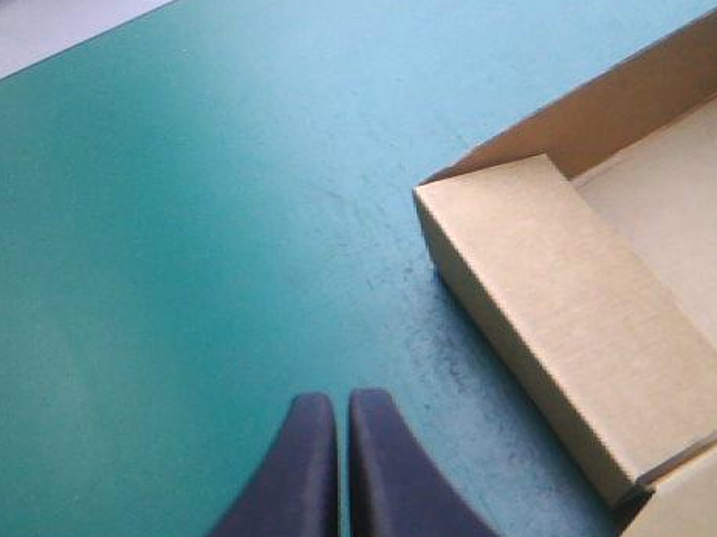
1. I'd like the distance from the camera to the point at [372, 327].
50.4 centimetres
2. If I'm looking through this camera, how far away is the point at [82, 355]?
53.0 centimetres
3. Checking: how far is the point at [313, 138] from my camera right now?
57.5 centimetres
